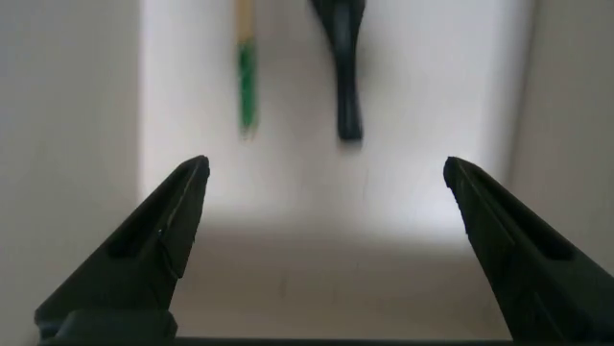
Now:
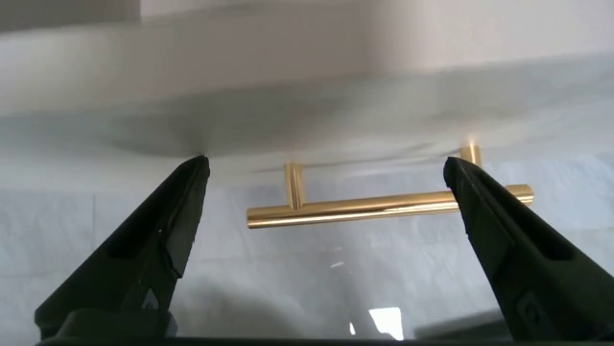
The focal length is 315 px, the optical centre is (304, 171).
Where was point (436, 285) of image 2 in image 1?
[369, 190]
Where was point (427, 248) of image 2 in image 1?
[369, 159]
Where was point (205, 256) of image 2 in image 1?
[186, 134]
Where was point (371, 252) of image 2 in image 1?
[322, 154]
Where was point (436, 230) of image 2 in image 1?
[380, 145]
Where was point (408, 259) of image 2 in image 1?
[351, 166]
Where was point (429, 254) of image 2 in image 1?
[370, 164]
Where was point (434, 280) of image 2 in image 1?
[368, 185]
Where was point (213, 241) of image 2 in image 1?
[193, 123]
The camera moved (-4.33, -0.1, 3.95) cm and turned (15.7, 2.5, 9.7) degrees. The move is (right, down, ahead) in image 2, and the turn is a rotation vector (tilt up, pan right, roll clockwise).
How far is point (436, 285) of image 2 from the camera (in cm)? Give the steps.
Same point in image 1: (369, 190)
Lens distortion: small
Corrected for the turn = (369, 190) rotated by (-15.7, -2.5, -9.7) degrees = (368, 269)
Parallax in x = 368 - 436 = -68 px
Pixels from centre = 368 - 304 = 64 px
Depth = (focal length * move right - pixels from centre * move ahead) / parallax = (315 * (-4.33) - 64 * 3.95) / (-68) = (-1363.95 - 252.8) / (-68) = -1616.75 / (-68) = 23.8 cm
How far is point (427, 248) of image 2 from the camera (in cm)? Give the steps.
Same point in image 1: (369, 159)
Lens distortion: small
Corrected for the turn = (369, 159) rotated by (-15.7, -2.5, -9.7) degrees = (361, 236)
Parallax in x = 361 - 427 = -66 px
Pixels from centre = 361 - 304 = 57 px
Depth = (focal length * move right - pixels from centre * move ahead) / parallax = (315 * (-4.33) - 57 * 3.95) / (-66) = (-1363.95 - 225.15) / (-66) = -1589.1 / (-66) = 24.1 cm
